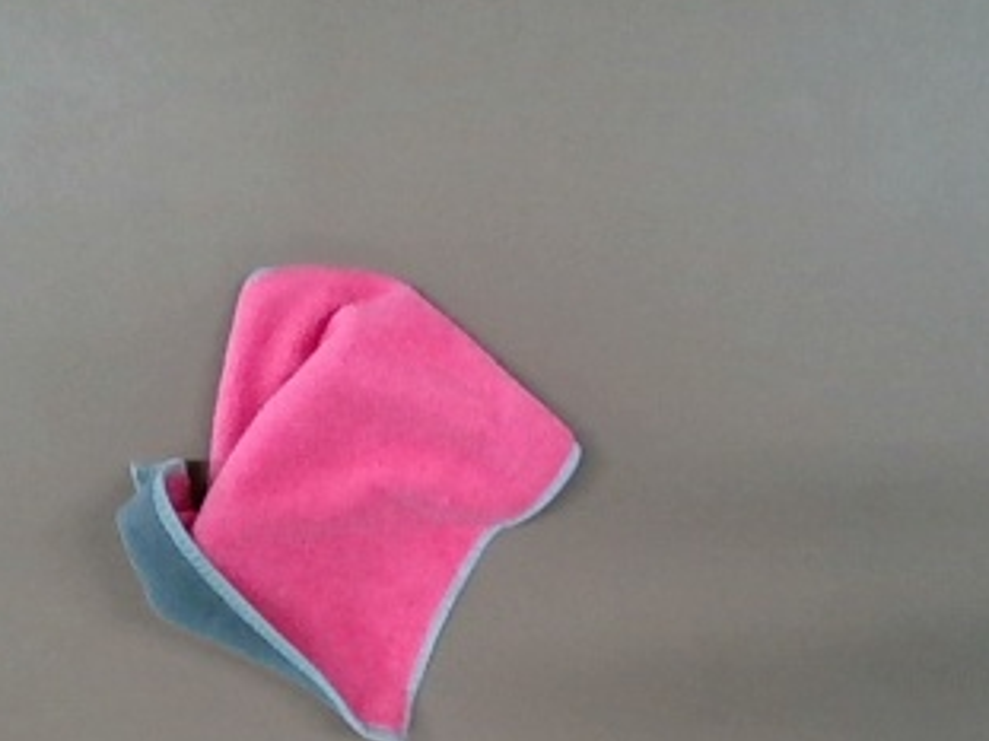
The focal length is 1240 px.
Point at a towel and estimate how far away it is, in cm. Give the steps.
Location: (376, 446)
Opposite edges: (244, 654), (446, 316)
Size in pixels = √((446 - 244)² + (654 - 316)²) = 394 px
Physical size ≈ 16.7 cm
Distance = focal length × physical size / size in pixels = 1240 × 16.7 / 394 = 52.6 cm
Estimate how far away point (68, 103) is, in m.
0.510
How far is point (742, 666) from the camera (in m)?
0.563
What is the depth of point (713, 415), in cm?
53.7
